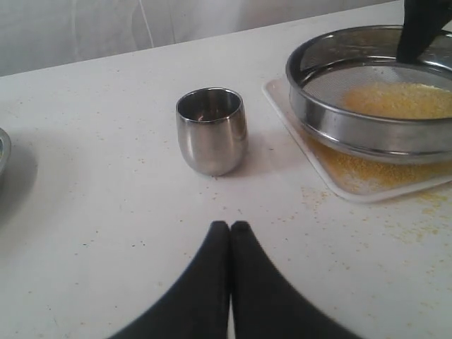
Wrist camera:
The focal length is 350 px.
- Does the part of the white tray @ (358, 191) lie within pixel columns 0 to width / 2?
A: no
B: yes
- A
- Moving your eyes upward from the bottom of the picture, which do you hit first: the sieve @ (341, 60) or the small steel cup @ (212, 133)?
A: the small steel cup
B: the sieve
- A
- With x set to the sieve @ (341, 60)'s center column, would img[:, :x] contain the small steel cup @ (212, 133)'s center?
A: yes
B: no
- A
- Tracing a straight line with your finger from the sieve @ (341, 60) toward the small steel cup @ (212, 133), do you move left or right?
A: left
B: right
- A
